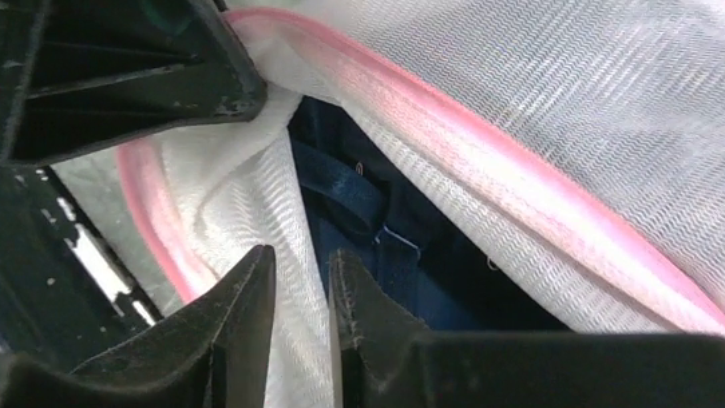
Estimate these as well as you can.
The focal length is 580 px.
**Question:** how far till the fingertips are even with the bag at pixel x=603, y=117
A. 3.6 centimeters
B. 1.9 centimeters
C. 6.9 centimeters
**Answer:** A

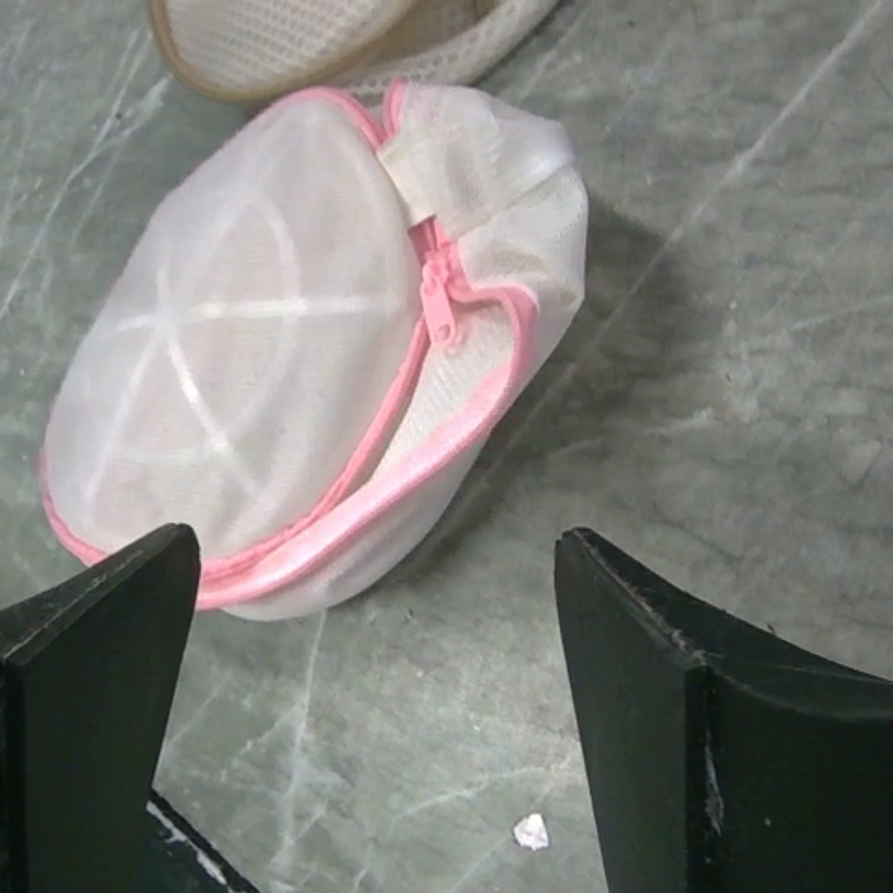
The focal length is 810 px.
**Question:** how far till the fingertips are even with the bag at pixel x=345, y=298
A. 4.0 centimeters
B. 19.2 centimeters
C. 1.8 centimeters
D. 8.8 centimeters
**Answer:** D

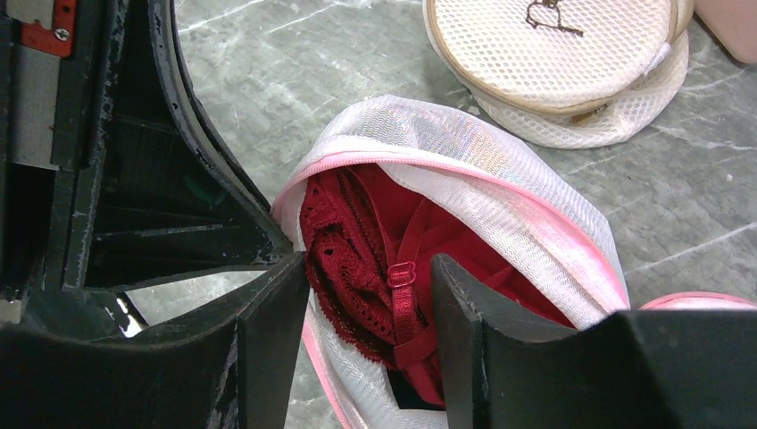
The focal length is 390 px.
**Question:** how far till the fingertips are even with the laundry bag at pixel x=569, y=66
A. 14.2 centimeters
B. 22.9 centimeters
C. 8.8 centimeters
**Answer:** A

